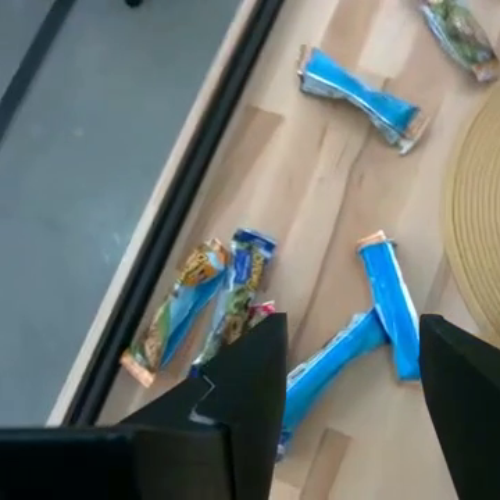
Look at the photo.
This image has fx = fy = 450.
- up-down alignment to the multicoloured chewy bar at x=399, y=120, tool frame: up by 0.031m
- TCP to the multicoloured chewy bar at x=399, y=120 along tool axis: 0.316m
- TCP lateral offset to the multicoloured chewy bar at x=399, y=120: right by 0.065m
